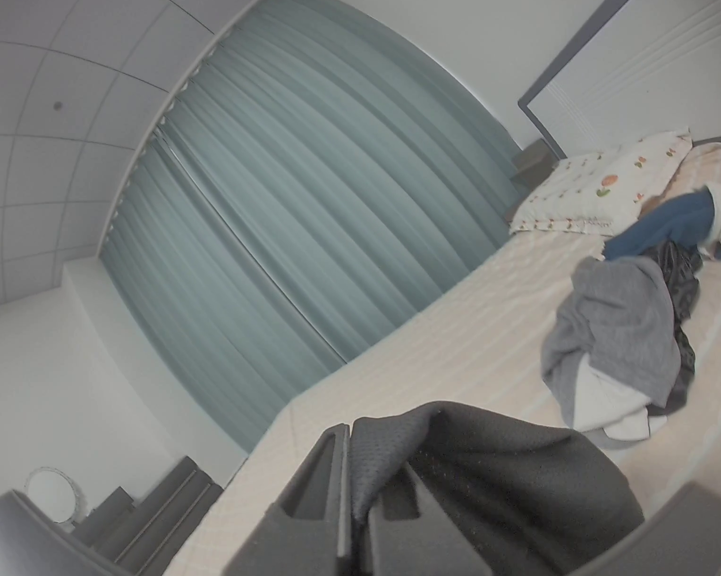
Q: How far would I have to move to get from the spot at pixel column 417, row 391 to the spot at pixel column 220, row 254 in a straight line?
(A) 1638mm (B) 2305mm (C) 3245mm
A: (A) 1638mm
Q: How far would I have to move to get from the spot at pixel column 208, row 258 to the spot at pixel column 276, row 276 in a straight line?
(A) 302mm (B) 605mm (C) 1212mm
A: (B) 605mm
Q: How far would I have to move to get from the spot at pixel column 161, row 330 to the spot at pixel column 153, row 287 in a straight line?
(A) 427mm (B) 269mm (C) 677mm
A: (A) 427mm
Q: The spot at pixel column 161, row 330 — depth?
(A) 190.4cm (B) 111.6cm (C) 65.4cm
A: (A) 190.4cm
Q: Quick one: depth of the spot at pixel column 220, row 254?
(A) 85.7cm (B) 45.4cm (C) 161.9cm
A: (C) 161.9cm
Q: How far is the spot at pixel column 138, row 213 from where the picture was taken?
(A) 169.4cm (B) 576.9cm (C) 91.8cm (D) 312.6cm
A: (A) 169.4cm
